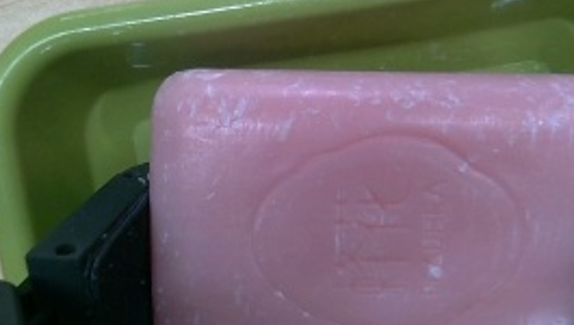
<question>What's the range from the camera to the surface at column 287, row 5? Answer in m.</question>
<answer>0.08m</answer>
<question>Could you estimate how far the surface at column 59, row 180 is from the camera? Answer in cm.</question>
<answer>9cm</answer>
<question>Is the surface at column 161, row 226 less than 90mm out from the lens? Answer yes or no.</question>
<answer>yes</answer>
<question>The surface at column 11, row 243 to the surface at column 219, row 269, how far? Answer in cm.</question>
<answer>4cm</answer>
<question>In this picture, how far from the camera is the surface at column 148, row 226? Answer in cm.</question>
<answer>8cm</answer>
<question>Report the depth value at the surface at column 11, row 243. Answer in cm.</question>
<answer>8cm</answer>
